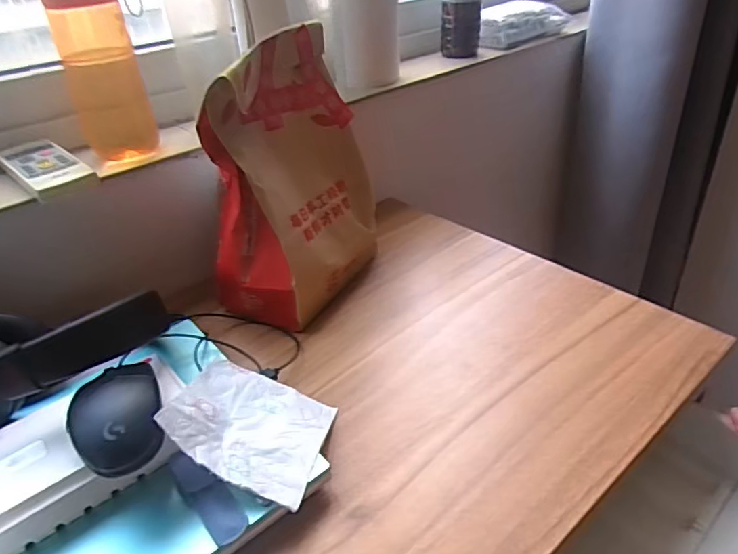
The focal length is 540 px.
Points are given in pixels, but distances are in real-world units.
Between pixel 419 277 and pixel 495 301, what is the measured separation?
3.86 inches

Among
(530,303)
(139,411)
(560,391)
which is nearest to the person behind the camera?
(139,411)

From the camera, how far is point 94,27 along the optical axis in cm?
52.4

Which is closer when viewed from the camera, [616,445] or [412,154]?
[616,445]

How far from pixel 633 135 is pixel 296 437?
829 millimetres

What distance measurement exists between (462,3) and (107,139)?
551 millimetres

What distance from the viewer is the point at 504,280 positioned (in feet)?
2.038

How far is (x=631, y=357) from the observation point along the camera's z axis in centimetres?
49.8

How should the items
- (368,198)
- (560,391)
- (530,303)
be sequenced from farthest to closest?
(368,198) → (530,303) → (560,391)

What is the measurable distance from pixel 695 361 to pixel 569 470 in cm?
18.0

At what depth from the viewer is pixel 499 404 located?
0.466m

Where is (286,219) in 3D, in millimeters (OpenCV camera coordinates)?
(-81, -57, 534)

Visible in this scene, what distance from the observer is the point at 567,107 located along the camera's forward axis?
1.012 m

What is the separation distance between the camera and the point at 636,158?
3.139 feet

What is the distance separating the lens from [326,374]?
20.07 inches

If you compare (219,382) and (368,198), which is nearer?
(219,382)

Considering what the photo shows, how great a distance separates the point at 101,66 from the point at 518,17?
0.671m

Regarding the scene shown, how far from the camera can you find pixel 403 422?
456 millimetres

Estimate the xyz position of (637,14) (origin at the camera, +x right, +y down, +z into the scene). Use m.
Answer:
(0.436, -0.426, 0.876)

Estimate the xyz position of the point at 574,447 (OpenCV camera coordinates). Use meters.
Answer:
(0.161, 0.133, 0.423)

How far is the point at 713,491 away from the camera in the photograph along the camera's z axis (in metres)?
0.482

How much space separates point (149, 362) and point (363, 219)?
0.974 feet

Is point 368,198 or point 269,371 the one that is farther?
point 368,198
